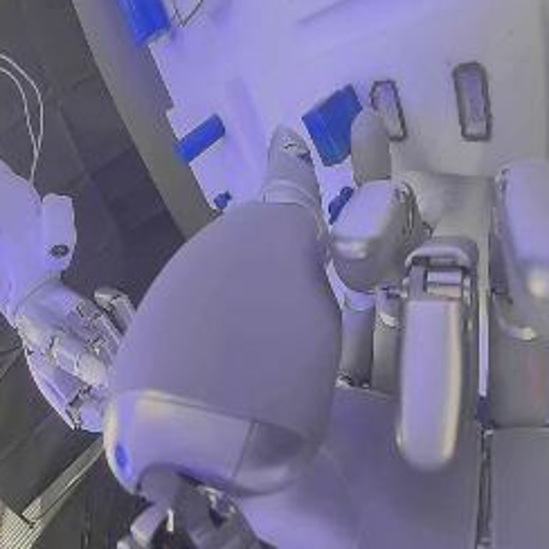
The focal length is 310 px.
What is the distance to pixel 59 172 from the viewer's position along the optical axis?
32.47 inches

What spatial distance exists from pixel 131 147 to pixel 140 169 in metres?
0.075

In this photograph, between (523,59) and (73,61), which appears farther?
(73,61)

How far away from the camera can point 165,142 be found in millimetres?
422

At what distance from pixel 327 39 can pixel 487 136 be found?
0.077m

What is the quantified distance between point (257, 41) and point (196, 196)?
12.22 inches

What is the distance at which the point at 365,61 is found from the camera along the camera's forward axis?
0.109 m

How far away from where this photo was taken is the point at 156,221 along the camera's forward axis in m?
1.133

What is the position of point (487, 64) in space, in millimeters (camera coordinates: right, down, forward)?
(67, -52, 72)

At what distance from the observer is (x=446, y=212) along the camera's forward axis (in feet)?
0.420

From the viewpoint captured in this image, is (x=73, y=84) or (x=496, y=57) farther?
(x=73, y=84)

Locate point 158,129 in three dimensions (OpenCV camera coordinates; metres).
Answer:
(-0.175, -0.164, 0.416)

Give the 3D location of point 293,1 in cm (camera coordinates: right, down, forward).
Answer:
(0.6, -9.6, 11.3)

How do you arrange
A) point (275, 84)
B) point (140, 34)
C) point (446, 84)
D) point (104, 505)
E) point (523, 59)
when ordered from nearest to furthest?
point (523, 59) < point (446, 84) < point (275, 84) < point (140, 34) < point (104, 505)

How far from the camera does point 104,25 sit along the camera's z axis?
37.6cm

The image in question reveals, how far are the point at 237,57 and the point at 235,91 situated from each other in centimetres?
2.1

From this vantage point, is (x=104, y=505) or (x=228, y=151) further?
(x=104, y=505)

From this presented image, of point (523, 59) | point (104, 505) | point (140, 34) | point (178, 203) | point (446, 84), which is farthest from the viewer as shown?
point (104, 505)

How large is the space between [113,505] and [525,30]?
1.266 metres

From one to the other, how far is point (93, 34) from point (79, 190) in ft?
1.804

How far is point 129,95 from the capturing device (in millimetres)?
454

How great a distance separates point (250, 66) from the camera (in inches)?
6.72

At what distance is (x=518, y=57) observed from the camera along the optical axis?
0.205 feet
